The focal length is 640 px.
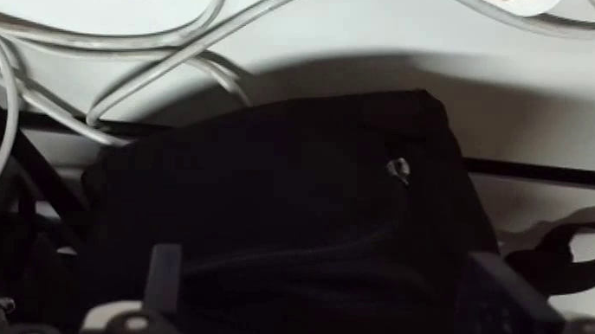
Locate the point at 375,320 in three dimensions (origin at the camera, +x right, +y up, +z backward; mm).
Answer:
(43, -86, -358)

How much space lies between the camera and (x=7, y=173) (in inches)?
20.93

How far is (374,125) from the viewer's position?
44.6 cm

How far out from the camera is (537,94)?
499 mm

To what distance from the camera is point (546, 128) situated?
1.697ft

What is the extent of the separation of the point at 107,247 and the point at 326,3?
0.740 feet

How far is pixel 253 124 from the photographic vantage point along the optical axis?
1.449 ft

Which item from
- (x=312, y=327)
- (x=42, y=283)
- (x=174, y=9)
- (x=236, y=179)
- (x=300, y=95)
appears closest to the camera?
(x=312, y=327)

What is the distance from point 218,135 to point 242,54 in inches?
2.89

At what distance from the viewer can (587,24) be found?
1.512ft

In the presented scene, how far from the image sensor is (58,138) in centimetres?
53.3

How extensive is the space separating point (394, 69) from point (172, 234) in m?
0.21

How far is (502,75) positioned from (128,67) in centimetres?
27.7

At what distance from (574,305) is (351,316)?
36.9cm

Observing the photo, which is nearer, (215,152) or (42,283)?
(215,152)

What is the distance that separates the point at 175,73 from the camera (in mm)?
490

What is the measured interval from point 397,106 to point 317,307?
16.6cm

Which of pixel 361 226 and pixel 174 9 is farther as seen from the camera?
pixel 174 9

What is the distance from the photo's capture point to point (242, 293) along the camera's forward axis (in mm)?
371

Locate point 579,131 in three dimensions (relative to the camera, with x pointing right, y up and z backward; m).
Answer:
(0.210, 0.025, -0.518)

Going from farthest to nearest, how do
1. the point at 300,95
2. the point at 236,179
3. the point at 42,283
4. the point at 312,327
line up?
the point at 42,283 > the point at 300,95 > the point at 236,179 > the point at 312,327

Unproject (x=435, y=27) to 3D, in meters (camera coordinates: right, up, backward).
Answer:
(0.093, 0.096, -0.465)

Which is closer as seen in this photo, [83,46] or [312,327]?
[312,327]
